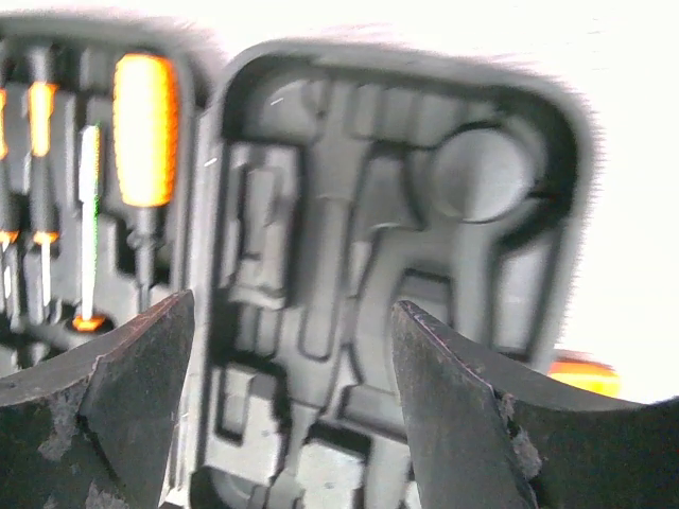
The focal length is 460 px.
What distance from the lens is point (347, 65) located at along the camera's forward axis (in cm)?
18.2

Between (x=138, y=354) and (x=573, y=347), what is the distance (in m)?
0.178

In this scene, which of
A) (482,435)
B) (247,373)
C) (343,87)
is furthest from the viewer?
(247,373)

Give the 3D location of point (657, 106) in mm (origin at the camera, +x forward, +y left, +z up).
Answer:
(175, -114, 53)

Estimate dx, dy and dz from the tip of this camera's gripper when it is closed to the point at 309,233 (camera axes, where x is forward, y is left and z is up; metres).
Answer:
(0.050, -0.003, 0.026)

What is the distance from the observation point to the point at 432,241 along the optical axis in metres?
0.197

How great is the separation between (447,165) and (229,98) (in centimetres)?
9.0

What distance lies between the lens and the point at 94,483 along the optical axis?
76 millimetres

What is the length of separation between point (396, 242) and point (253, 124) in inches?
3.14

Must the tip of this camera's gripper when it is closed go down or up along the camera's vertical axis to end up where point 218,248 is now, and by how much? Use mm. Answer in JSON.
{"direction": "up", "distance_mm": 20}

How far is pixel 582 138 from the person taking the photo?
0.554 feet

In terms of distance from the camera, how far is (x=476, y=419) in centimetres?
8.0

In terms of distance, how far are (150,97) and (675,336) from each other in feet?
0.768

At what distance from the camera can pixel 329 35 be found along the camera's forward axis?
0.194 meters

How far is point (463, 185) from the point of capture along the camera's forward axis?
181 millimetres

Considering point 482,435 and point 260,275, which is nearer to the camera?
point 482,435

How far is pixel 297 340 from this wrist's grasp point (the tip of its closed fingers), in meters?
0.078

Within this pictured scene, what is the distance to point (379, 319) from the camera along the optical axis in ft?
0.690

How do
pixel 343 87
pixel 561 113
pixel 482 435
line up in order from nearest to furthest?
pixel 482 435, pixel 561 113, pixel 343 87

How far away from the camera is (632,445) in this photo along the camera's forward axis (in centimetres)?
4.9

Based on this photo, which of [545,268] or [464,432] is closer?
[464,432]

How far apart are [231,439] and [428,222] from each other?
0.475 feet

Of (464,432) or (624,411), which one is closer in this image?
(624,411)

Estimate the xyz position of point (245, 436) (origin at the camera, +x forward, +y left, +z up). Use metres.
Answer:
(0.225, 0.047, -0.091)

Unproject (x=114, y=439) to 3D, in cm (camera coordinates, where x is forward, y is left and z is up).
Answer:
(8.4, 4.3, -3.5)

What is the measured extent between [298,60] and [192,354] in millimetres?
143

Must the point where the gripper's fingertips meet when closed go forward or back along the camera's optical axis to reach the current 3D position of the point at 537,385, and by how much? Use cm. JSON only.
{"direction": "back", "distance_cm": 6.7}
